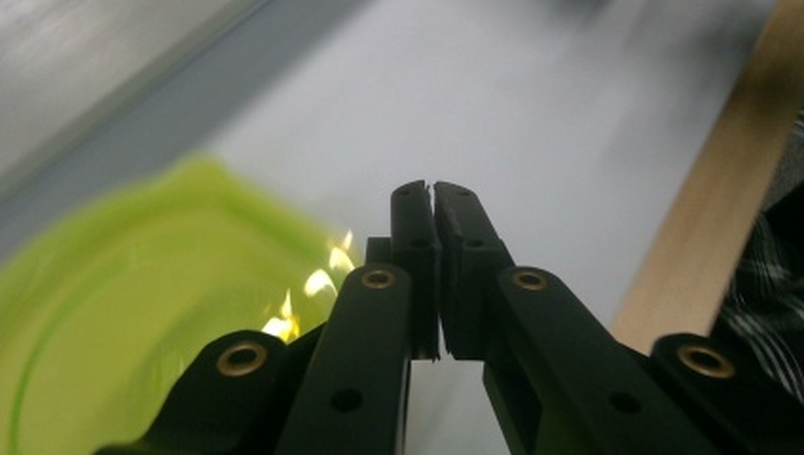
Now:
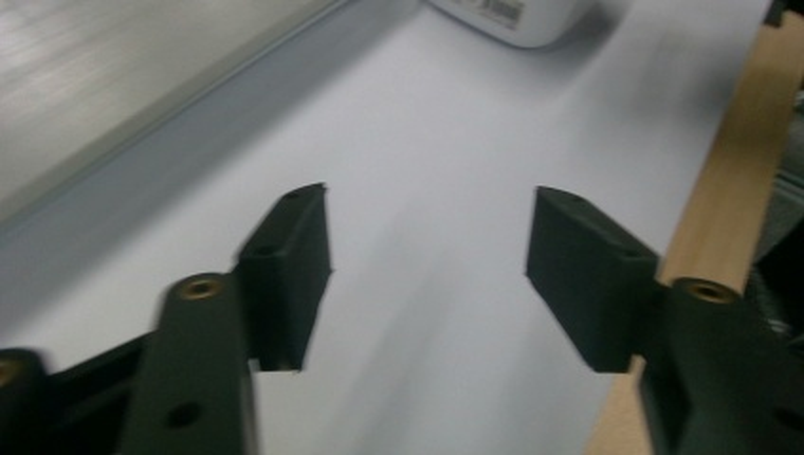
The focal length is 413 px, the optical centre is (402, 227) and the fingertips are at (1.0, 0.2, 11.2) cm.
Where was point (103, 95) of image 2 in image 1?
[115, 44]
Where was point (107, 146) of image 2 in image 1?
[123, 98]
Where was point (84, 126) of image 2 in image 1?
[99, 77]
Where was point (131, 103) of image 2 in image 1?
[143, 52]
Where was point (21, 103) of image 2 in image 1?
[33, 54]
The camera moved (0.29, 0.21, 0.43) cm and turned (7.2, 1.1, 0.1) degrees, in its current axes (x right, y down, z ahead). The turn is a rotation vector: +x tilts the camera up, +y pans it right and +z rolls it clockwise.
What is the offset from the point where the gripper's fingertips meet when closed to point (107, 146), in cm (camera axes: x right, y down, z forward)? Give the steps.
Same point in image 1: (123, 98)
Lens distortion: small
With the camera's turn undone = (123, 98) rotated by (-7.2, -1.1, -0.1) degrees = (120, 152)
Parallax in x = 120 - 107 = 13 px
Pixels from centre = 120 - 402 = -282 px
Depth = (focal length × move right - pixels from centre × move ahead) / parallax = (413 × 0.29 - (-282) × 0.43) / 13 = (119.77 - (-121.26)) / 13 = 241.03 / 13 = 18.5 cm
Right of the camera ≈ -13.4 cm
Down from the camera ≈ -3.7 cm
From the fingertips = (right, down, depth) - fingertips = (-13.4, -3.7, 18.5) - (1.0, 0.2, 11.2) = (-14.4, -3.9, 7.3) cm
Would closing now pinch that exact spot? no
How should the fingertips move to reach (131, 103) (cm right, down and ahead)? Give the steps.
Same point in image 1: (143, 52)
Lens distortion: small
With the camera's turn undone = (143, 52) rotated by (-7.2, -1.1, -0.1) degrees = (143, 109)
Parallax in x = 143 - 131 = 12 px
Pixels from centre = 143 - 402 = -259 px
Depth = (focal length × move right - pixels from centre × move ahead) / parallax = (413 × 0.29 - (-259) × 0.43) / 12 = (119.77 - (-111.37)) / 12 = 231.14 / 12 = 19.3 cm
Right of the camera ≈ -12.8 cm
Down from the camera ≈ -5.9 cm
From the fingertips = (right, down, depth) - fingertips = (-12.8, -5.9, 19.3) - (1.0, 0.2, 11.2) = (-13.8, -6.1, 8.1) cm
Would closing now pinch that exact spot? no
